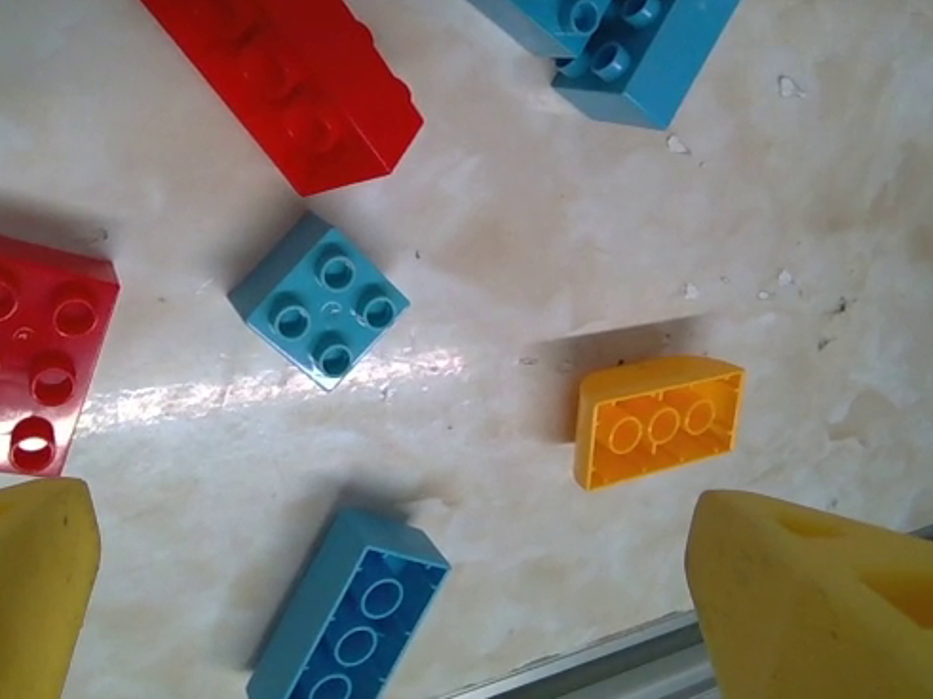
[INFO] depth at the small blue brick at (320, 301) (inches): 7.2
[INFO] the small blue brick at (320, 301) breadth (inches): 1.3
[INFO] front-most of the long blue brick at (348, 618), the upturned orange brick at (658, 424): long blue brick
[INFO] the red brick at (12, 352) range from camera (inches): 6.2
